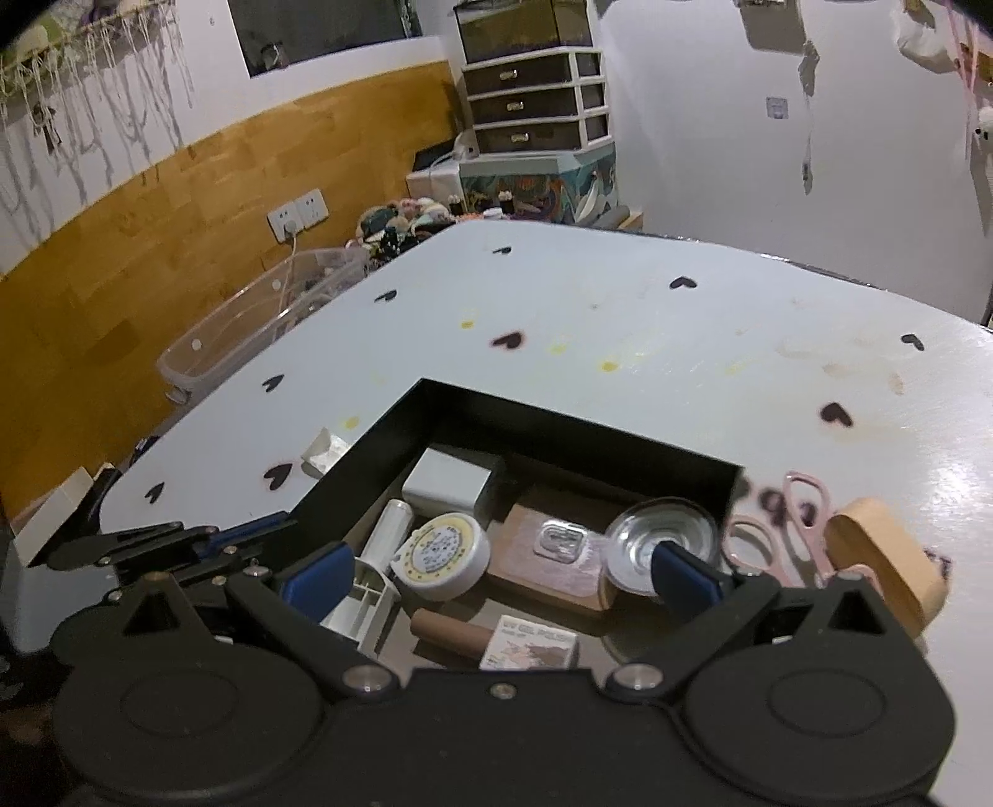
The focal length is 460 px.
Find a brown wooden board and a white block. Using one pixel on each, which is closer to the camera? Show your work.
Brown wooden board: pixel (552, 559), depth ≈ 23.7 cm
White block: pixel (444, 481), depth ≈ 27.5 cm
Depths: 23.7 < 27.5
Closer: brown wooden board
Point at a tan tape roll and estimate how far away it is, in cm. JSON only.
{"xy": [884, 568], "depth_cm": 16.5}
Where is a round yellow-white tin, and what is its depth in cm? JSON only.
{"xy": [442, 555], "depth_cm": 24.0}
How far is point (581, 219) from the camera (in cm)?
109.6
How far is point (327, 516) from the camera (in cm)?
24.8
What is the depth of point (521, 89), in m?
0.928
